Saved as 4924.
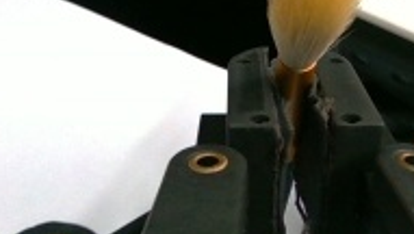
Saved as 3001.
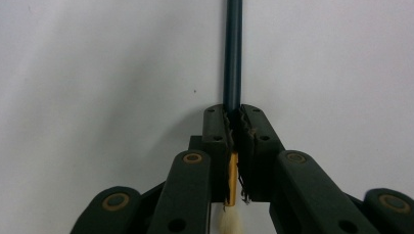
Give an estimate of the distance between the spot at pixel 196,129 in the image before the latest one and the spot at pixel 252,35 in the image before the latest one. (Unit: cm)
71.2

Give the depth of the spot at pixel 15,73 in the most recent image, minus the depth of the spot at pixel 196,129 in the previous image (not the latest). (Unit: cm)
-31.2

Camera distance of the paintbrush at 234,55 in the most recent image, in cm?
10.1

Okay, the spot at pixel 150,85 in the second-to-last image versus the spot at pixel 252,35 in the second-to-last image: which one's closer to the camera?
spot at pixel 150,85 in the second-to-last image

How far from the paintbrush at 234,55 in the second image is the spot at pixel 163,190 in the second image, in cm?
6.8

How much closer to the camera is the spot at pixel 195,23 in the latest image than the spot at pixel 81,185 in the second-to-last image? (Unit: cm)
23.2

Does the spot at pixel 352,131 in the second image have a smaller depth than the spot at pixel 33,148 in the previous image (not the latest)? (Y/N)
Y

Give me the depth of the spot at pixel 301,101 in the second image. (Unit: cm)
10.6

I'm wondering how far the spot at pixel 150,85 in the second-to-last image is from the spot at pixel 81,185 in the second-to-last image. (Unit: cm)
14.4

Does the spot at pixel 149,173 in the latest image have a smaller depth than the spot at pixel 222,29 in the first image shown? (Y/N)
Y

